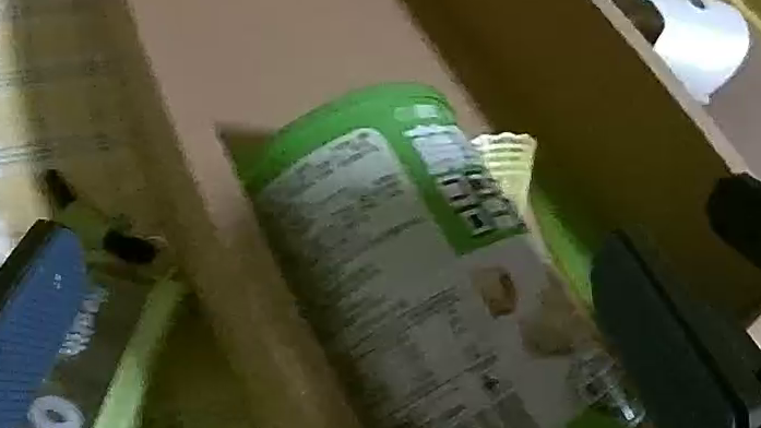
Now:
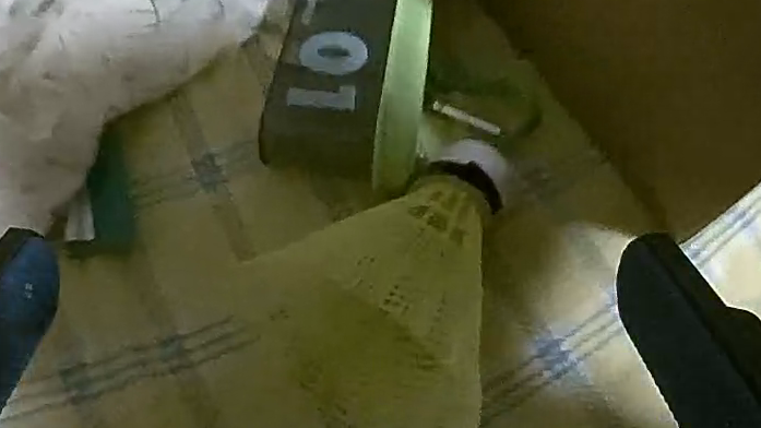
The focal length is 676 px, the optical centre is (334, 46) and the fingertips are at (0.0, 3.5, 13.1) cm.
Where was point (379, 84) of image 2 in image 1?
out of view
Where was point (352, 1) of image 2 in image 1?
[80, 371]
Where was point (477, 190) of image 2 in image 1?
out of view
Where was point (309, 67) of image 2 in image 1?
[34, 423]
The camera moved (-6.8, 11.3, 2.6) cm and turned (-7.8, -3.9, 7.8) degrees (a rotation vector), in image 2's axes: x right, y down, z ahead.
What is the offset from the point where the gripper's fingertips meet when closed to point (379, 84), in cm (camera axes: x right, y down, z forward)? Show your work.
Match in image 1: out of view, so can't triangulate
Depth: about 18.7 cm
Right of the camera = (x - centre x) * depth / focal length = (379 - 334) * 18.7 / 676 = 1.2 cm
Down from the camera = (y - centre y) * depth / focal length = (84 - 46) * 18.7 / 676 = 1.1 cm
From the fingertips = (right, down, depth) - fingertips = (1.2, 1.1, 18.7) - (0.0, 3.5, 13.1) = (1.2, -2.4, 5.6) cm
Between the fingers? no
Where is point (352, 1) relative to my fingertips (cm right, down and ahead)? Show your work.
Match in image 1: (80, 371)
Lens distortion: too large to triangulate
Depth: about 20.8 cm
Right of the camera = (x - centre x) * depth / focal length = (352 - 334) * 20.8 / 676 = 0.6 cm
Down from the camera = (y - centre y) * depth / focal length = (1 - 46) * 20.8 / 676 = -1.4 cm
From the fingertips = (right, down, depth) - fingertips = (0.6, -1.4, 20.8) - (0.0, 3.5, 13.1) = (0.6, -4.9, 7.7) cm
Between the fingers? no
